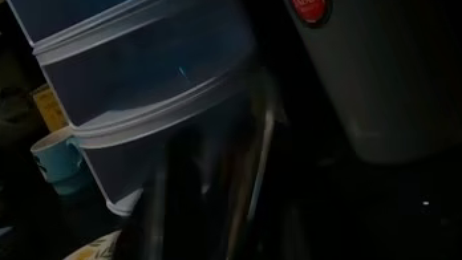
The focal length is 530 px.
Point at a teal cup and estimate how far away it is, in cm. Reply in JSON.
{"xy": [57, 155], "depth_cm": 71.8}
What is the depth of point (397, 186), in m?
0.416
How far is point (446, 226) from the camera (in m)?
0.351
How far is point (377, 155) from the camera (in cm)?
44.7
